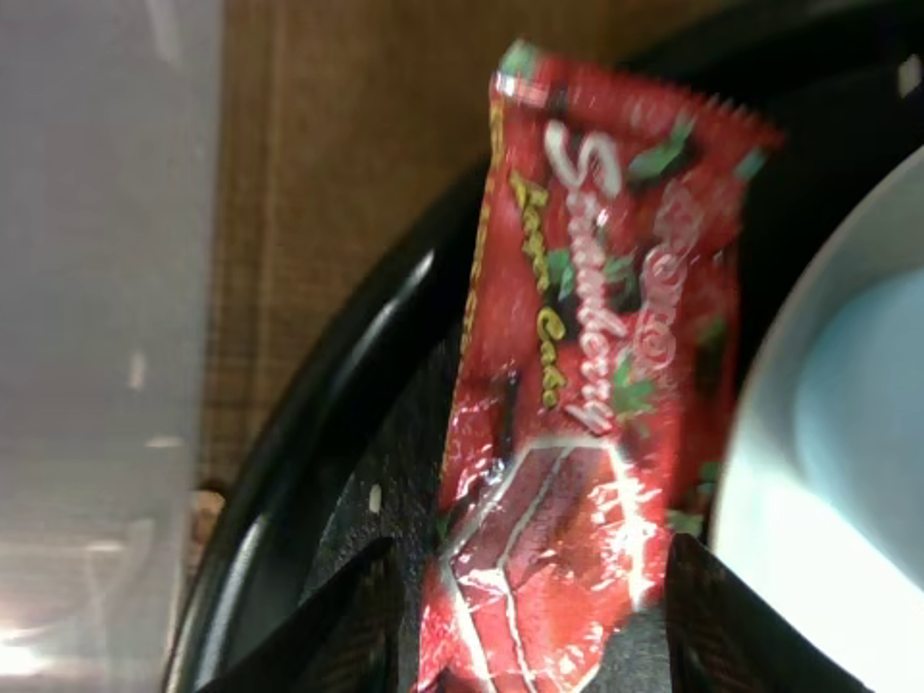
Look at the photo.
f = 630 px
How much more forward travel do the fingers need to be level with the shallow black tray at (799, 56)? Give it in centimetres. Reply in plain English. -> The shallow black tray at (799, 56) lies ahead of the gripper tips, along the gripper axis, by 6.2 cm.
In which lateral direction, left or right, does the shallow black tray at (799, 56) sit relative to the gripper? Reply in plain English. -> To grasp the shallow black tray at (799, 56), the jaws have to slide right.
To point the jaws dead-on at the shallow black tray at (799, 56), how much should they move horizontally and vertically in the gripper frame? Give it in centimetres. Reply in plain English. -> Aligning the claw with the shallow black tray at (799, 56) in the gripper frame takes 5.1 cm right and 7.0 cm up.
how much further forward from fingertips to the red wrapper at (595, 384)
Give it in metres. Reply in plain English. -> For the fingertips to be even with the red wrapper at (595, 384), the arm must advance 0.025 m.
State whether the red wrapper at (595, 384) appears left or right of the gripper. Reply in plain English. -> To center on the red wrapper at (595, 384), the arm must translate right.
